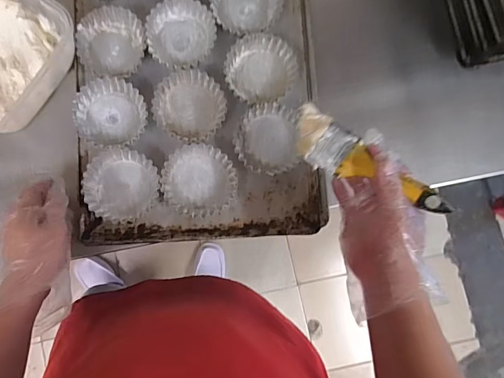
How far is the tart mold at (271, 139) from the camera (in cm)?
53.1
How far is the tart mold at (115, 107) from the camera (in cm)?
53.4
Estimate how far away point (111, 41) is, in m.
0.536
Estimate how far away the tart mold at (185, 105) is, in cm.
54.0
